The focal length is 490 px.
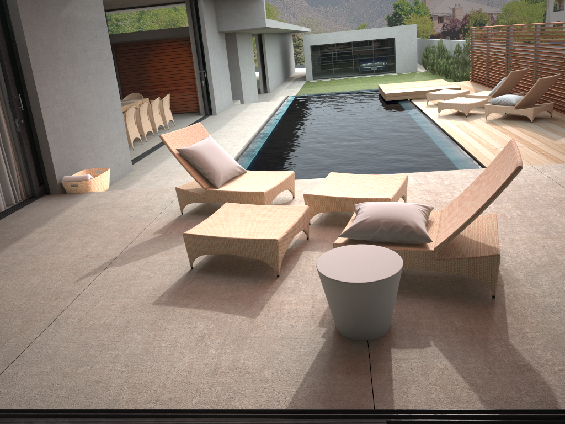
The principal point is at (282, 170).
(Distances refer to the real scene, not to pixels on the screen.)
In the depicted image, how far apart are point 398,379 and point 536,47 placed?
1053 cm

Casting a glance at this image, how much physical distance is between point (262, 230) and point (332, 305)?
3.55 feet

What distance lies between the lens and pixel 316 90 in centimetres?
2410

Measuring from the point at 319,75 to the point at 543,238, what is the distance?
27691 millimetres

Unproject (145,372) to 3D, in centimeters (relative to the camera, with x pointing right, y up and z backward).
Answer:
(-72, -106, -257)

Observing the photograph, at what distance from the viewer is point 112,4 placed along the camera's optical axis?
13171 mm

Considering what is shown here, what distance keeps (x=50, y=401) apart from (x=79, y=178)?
162 inches

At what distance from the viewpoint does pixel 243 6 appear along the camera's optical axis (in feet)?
48.1

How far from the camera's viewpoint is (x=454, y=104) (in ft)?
34.0

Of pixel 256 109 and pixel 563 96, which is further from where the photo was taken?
pixel 256 109

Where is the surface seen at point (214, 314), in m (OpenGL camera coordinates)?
(-0.43, -0.90, -3.05)

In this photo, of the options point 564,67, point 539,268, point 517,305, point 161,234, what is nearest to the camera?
point 517,305

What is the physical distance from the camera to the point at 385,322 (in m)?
2.65

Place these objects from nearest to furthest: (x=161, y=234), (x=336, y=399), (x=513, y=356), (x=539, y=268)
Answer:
(x=336, y=399)
(x=513, y=356)
(x=539, y=268)
(x=161, y=234)

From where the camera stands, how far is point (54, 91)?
20.4 feet

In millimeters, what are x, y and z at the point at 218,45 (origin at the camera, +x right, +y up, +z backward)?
(-1950, 3839, -14922)

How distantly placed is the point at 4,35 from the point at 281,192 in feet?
12.2

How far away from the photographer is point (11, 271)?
3990 mm

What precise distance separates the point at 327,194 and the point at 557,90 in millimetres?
8129

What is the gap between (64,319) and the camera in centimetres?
317

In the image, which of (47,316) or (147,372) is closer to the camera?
(147,372)

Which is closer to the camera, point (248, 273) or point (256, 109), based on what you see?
point (248, 273)

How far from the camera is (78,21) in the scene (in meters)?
6.89
